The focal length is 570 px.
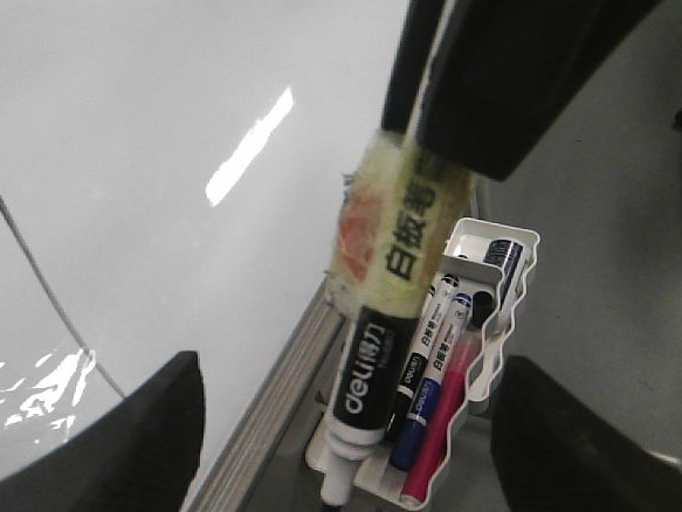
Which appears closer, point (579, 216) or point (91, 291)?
point (91, 291)

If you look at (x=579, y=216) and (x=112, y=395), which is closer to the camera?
(x=112, y=395)

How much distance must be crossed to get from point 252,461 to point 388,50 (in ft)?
0.785

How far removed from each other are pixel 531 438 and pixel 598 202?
151.4cm

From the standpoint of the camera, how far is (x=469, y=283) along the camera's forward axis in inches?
18.56

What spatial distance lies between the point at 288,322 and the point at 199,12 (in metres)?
0.154

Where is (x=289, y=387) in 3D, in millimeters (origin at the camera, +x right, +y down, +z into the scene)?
(-22, 56, 249)

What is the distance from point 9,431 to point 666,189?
5.182 feet

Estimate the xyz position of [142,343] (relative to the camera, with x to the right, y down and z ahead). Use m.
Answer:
(-0.075, 0.033, 0.221)

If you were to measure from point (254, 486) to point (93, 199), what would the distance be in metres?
0.128

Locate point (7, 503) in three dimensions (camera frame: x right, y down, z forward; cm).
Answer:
(-3.6, 2.7, 6.5)

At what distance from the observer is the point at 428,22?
129 mm

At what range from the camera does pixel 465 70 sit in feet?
0.384

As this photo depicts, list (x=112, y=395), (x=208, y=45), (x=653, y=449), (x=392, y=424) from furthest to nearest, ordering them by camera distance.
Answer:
1. (x=653, y=449)
2. (x=392, y=424)
3. (x=208, y=45)
4. (x=112, y=395)

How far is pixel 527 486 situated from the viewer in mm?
99

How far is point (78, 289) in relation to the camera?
0.214 meters

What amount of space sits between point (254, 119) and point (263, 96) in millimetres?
15

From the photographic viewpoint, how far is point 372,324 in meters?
0.140

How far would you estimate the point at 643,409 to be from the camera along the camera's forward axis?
111.0 centimetres

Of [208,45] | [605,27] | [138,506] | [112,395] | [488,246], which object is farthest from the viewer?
[488,246]

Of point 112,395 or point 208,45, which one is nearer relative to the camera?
point 112,395

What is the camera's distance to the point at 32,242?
210mm

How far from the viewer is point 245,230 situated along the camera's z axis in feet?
0.845
